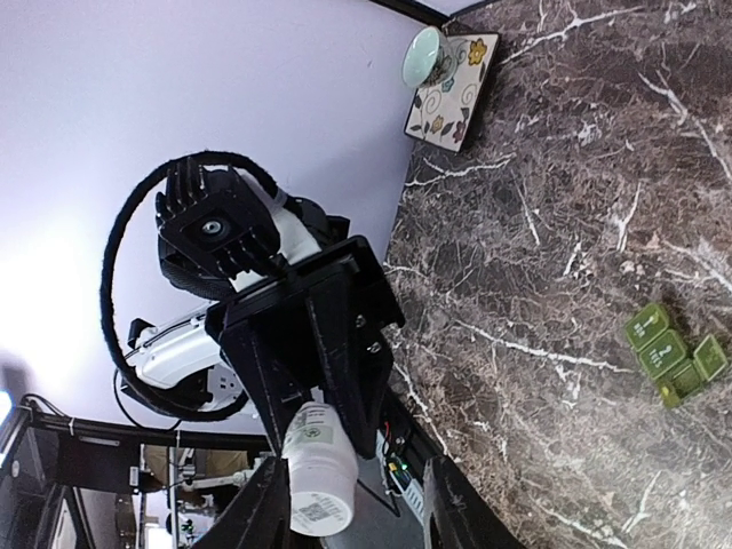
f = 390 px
- Give me the range from the camera to the surface at [604, 220]. Give it in centimetres.
- 34.2 centimetres
- Give me the range from the camera to the surface at [353, 133]. Give it in centimetres.
- 73.4 centimetres
- Give me the range from the camera to the surface at [451, 229]. Give it in centimetres.
- 59.1 centimetres
- Give me the range from the camera to the surface at [181, 61]. Give it in centimetres.
- 58.4 centimetres
- Give me the range from the camera to the surface at [463, 456]. Give it in centimetres.
- 47.8 centimetres
- Give me the range from the camera to the surface at [361, 96]. Give it in centimetres.
- 71.8 centimetres
